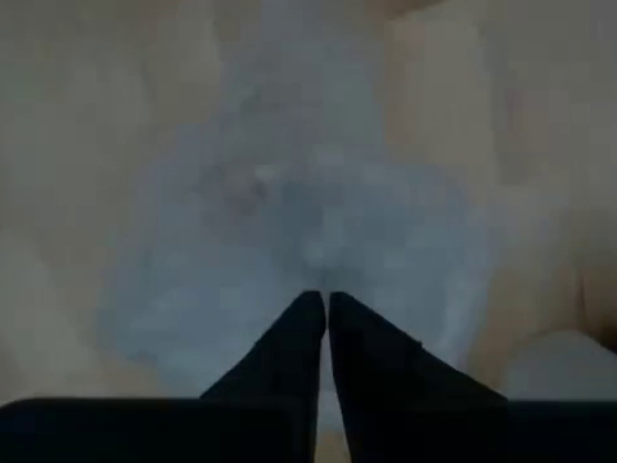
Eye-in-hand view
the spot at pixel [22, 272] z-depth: 21 cm.
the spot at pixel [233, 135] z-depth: 21 cm.
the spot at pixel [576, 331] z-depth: 26 cm.
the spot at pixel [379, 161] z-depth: 23 cm.
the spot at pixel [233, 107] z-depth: 21 cm.
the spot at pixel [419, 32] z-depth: 21 cm.
